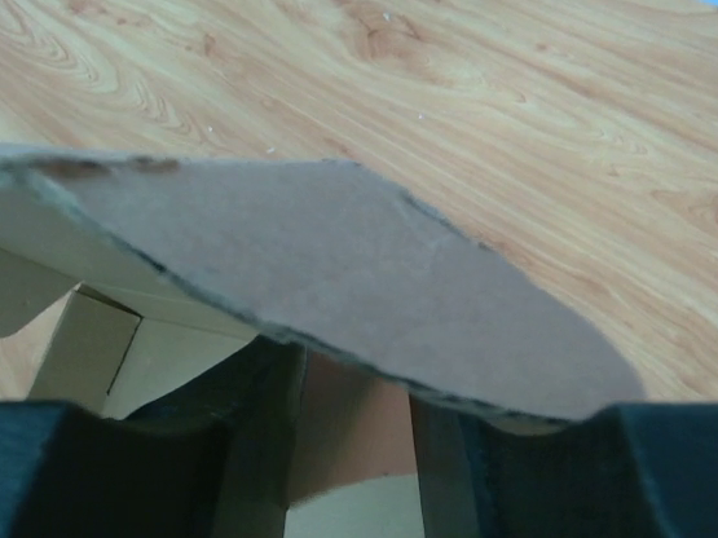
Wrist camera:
Operator: Is the point at 66,343 nearer to the camera than the point at 467,528, or the other way round?
A. the point at 467,528 B. the point at 66,343
Robot: A. the point at 467,528
Operator: I need the actual distance from the point at 467,528 to the point at 66,343, not the on-screen one.
A. 33 cm B. 11 cm C. 19 cm D. 6 cm
Robot: A. 33 cm
Operator: 24 cm — is the point at 80,89 closer than that to the camera?
A. Yes B. No
Robot: B. No
Operator: From the camera, how far is the point at 23,382?
A. 19 cm B. 39 cm C. 4 cm D. 9 cm
Robot: B. 39 cm
Operator: Distance, the point at 335,79 to the point at 23,382?
A. 16 cm B. 35 cm
Robot: B. 35 cm
Operator: How far does the camera sit from the point at 462,84?
A. 18 cm B. 40 cm C. 27 cm
Robot: B. 40 cm
